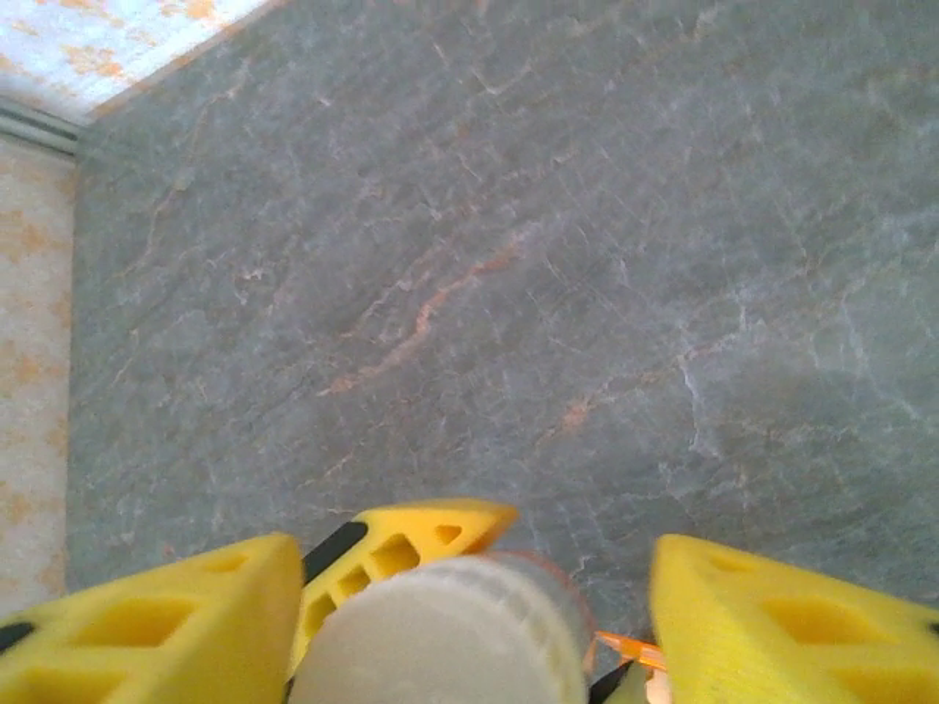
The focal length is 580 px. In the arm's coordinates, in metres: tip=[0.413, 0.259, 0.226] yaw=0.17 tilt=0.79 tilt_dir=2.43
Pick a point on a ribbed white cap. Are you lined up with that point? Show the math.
Ribbed white cap: pixel (440, 647)
Spot straight below the gripper: (477, 562)
Offset right in the picture ≈ 0.003 m
Offset up in the picture ≈ -0.009 m
Picture right, in the arm's axes = (cos(yaw), sin(yaw)) = (cos(0.17), sin(0.17)) = (0.986, 0.169)
Picture up, in the arm's axes = (-sin(yaw), cos(yaw)) = (-0.169, 0.986)
Move = offset right * picture right + offset up * picture up = 0.003 * (0.986, 0.169) + (-0.009) * (-0.169, 0.986) = (0.004, -0.008) m
Goal = tip + move = (0.413, 0.259) + (0.004, -0.008) = (0.417, 0.251) m
Distance to move = sqrt(0.004^2 + (-0.008)^2) = 0.009 m
Lined up (within 0.02 m)? 0.009 < 0.02, so yes
